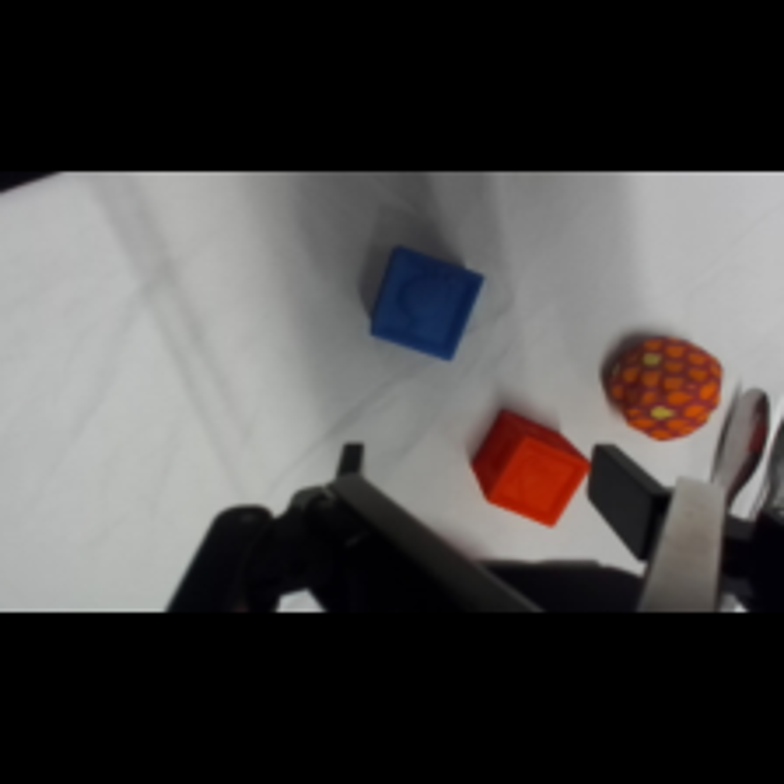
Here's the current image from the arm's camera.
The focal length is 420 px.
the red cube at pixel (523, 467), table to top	5.0 cm
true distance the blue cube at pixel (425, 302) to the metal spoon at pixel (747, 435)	28.7 cm
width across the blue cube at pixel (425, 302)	5.4 cm
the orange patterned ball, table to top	5.3 cm
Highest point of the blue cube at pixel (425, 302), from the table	4.9 cm
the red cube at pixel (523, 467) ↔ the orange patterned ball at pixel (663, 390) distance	10.6 cm
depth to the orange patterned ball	28.5 cm
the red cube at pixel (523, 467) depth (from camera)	29.4 cm
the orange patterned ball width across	7.0 cm
